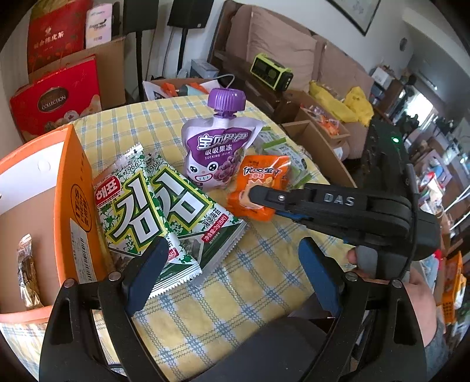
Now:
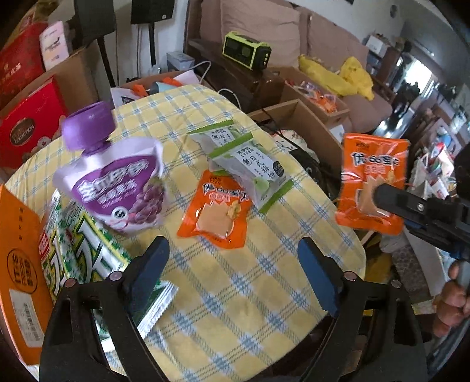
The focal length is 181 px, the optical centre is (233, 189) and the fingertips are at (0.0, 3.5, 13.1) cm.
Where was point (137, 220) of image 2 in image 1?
[219, 176]
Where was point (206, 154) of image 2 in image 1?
[255, 146]
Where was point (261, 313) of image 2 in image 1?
[297, 256]
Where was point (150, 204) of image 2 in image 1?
[231, 166]
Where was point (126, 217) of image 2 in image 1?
[214, 171]
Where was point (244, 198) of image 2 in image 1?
[276, 174]
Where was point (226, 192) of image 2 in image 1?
[262, 171]
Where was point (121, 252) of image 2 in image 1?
[206, 197]
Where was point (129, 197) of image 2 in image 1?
[224, 157]
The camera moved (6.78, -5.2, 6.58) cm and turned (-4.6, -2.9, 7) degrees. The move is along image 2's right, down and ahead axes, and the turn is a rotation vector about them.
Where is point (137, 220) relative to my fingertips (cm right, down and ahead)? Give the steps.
Same point in image 1: (219, 176)
Lens distortion: too large to triangulate
Depth ≈ 12.7 cm
Right of the camera ≈ -7.6 cm
Down from the camera ≈ 2.5 cm
From the fingertips = (right, down, depth) − fingertips = (-7.6, 2.5, 12.7) − (0.0, 3.5, 13.1) = (-7.6, -1.0, -0.4) cm
Would closing now pinch that exact spot? no
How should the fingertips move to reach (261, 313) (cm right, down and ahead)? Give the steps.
Same point in image 1: (297, 256)
Lens distortion: too large to triangulate
Depth ≈ 12.3 cm
Right of the camera ≈ 2.3 cm
Down from the camera ≈ 10.3 cm
From the fingertips = (right, down, depth) − fingertips = (2.3, 10.3, 12.3) − (0.0, 3.5, 13.1) = (2.3, 6.8, -0.8) cm
Would closing now pinch that exact spot? no
